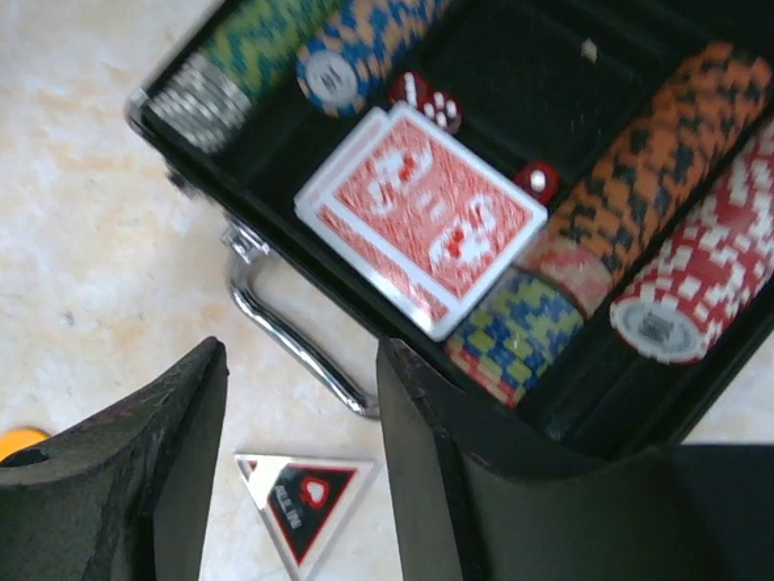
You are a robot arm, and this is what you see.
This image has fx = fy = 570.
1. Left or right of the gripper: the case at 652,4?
It's right for the case at 652,4.
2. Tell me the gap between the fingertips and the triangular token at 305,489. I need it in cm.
Estimated at 16cm.
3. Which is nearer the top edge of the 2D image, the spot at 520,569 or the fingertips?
The fingertips are nearer the top of the 2D image than the spot at 520,569.
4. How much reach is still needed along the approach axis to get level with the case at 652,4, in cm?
That'd be 17cm.
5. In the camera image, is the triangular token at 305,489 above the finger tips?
No.
